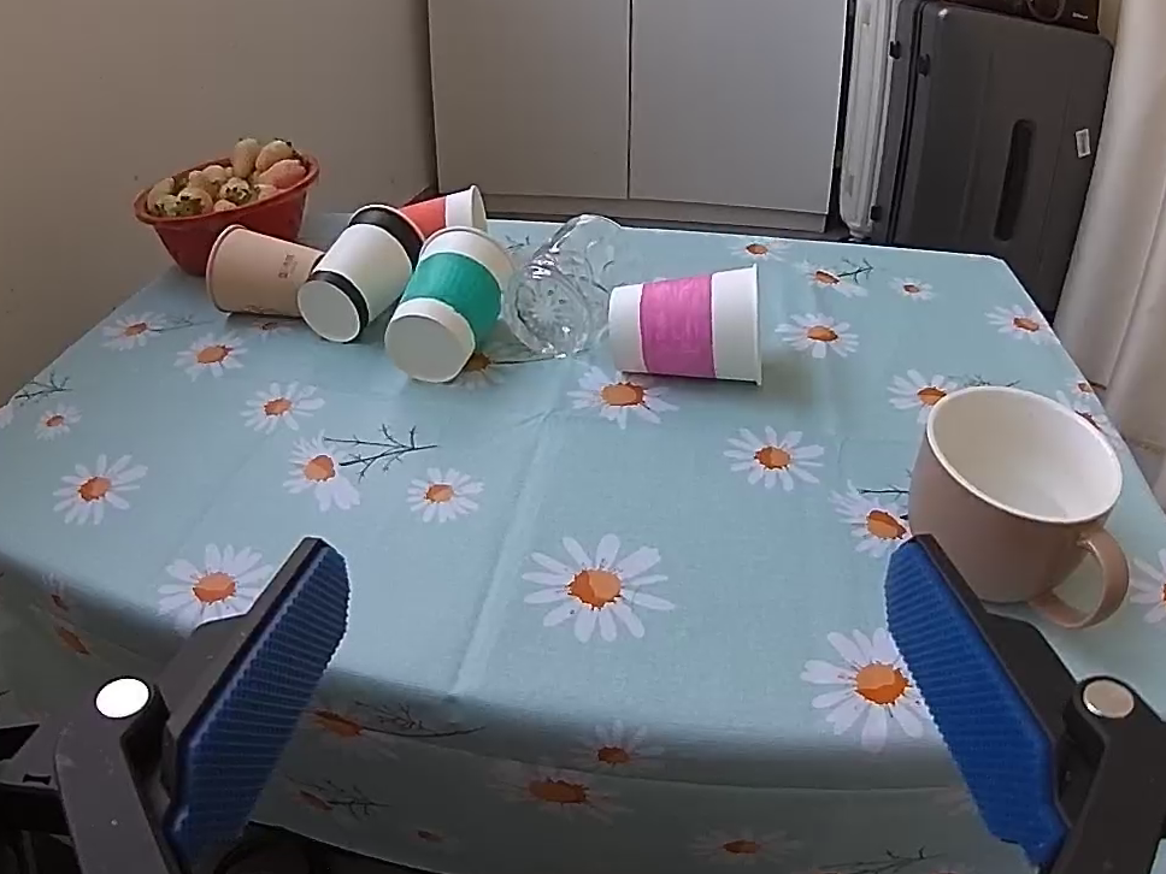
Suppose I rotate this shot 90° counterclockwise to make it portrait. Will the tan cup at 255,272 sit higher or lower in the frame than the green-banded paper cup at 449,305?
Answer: lower
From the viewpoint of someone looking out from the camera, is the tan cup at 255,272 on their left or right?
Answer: left
